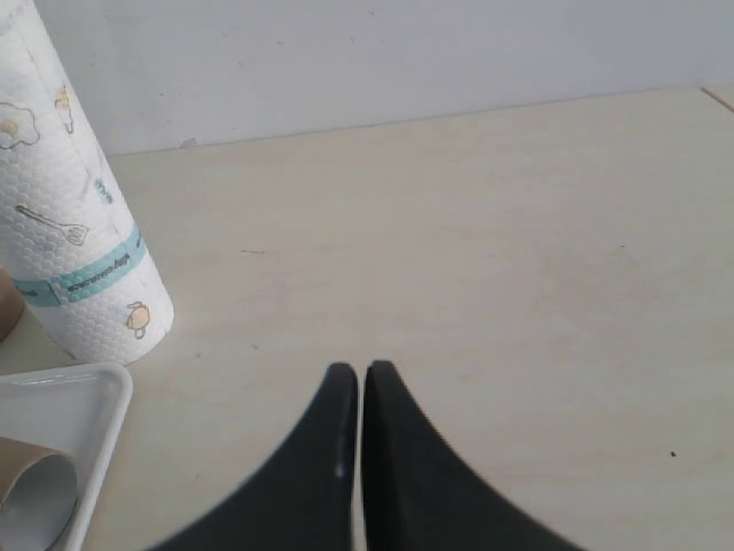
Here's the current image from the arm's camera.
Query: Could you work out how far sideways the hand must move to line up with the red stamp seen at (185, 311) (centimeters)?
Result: I can't find the red stamp in this picture.
